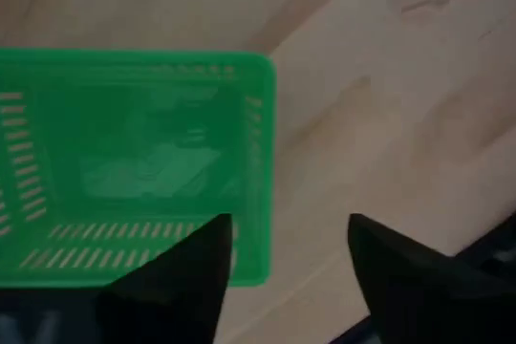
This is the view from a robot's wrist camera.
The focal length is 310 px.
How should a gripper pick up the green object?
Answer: Grip it gently by its rim and keep it level so that it doesn't tip.
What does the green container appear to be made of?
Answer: Plastic
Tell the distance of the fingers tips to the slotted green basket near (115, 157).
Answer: 14.0cm
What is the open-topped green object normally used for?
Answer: It is normally used for holding, storing or carrying small items.
